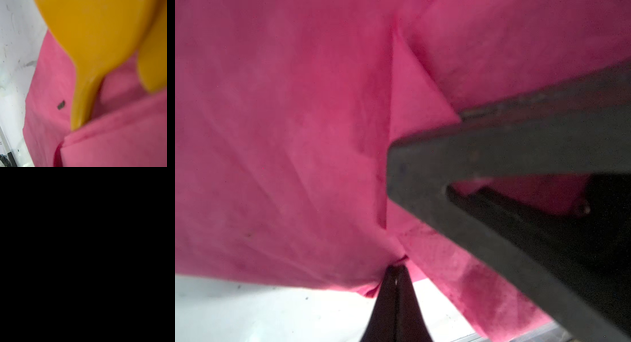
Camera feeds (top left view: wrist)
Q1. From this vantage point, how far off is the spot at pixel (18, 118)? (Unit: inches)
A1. 6.9 in

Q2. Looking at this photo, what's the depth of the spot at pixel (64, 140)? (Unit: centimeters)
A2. 7.6 cm

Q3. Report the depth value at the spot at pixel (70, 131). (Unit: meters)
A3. 0.075 m

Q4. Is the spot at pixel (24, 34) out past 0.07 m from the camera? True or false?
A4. true

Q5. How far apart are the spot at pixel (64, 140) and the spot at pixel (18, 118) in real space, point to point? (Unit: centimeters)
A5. 12.1 cm

